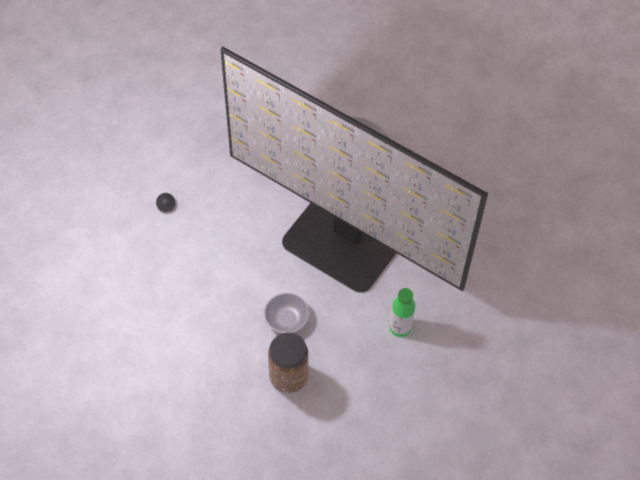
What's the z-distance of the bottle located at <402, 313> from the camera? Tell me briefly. Close to 2.35 m.
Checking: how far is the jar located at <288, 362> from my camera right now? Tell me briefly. 2.27 m, roughly.
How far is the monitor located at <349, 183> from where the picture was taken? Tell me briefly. 2.34 m, roughly.
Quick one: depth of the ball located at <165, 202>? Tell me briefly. 2.55 m from the camera.
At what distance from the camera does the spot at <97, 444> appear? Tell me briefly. Approximately 2.32 m.
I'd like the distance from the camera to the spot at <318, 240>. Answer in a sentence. It's 2.54 m away.
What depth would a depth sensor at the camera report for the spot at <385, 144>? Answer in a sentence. That's 2.15 m.
